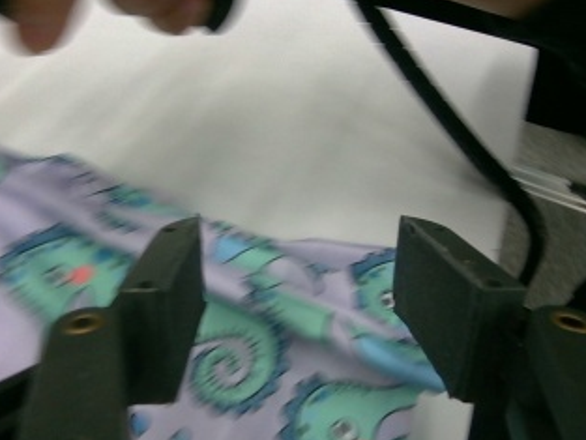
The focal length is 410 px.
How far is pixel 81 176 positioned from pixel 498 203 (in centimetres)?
24.4

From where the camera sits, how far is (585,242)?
3.352ft

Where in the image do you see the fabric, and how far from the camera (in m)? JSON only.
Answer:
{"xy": [274, 339], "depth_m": 0.185}

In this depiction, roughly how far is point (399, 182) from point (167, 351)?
0.20 metres

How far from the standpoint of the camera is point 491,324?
0.07 meters

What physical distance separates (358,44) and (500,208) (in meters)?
0.17

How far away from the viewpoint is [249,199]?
232 mm

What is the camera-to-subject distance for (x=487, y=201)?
24.8 cm

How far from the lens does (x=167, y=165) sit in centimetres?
23.4

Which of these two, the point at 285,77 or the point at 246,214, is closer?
the point at 246,214

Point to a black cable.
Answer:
(470,143)

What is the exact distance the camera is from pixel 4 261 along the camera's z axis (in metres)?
0.19

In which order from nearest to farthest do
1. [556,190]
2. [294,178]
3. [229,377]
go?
[229,377] < [294,178] < [556,190]

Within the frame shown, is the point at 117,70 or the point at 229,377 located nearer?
the point at 229,377

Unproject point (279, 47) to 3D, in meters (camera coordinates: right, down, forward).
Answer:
(-0.010, -0.130, 0.306)

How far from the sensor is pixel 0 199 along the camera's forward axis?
0.21 meters

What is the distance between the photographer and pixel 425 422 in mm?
182

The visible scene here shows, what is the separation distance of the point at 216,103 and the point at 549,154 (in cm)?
113.3

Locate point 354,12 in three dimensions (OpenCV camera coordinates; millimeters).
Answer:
(50, -171, 337)
